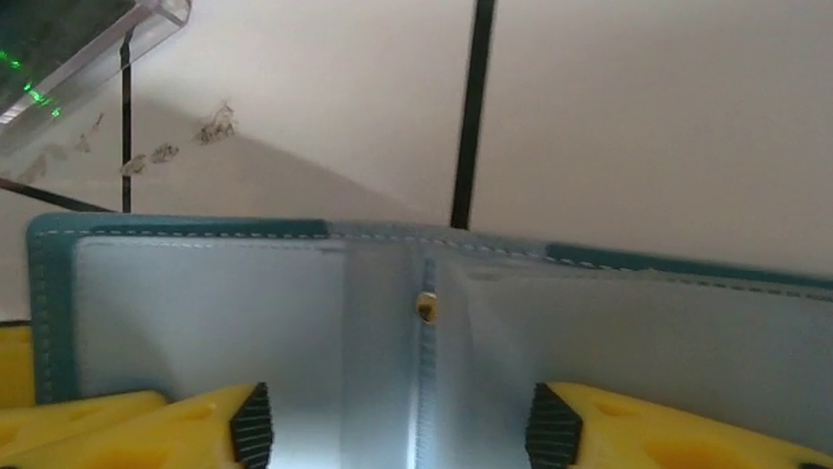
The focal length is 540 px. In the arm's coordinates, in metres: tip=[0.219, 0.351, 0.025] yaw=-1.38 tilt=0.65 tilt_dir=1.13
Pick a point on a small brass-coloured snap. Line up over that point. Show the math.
Small brass-coloured snap: pixel (425, 307)
Spot straight below the gripper: (430, 391)
Error right in the image ≈ -0.001 m
Error up in the image ≈ 0.015 m
Image right, in the arm's axes = (cos(yaw), sin(yaw)) = (cos(-1.38), sin(-1.38)) = (0.190, -0.982)
Image up, in the arm's axes = (-sin(yaw), cos(yaw)) = (0.982, 0.190)
Move = error right × image right + error up × image up = -0.001 × (0.190, -0.982) + 0.015 × (0.982, 0.190) = (0.015, 0.004) m
New position = tip + move = (0.219, 0.351) + (0.015, 0.004) = (0.234, 0.355) m
Length of the move = √(0.015² + 0.004²) = 0.016 m
Already lined up (within 0.02 m)? 0.016 < 0.02, so yes
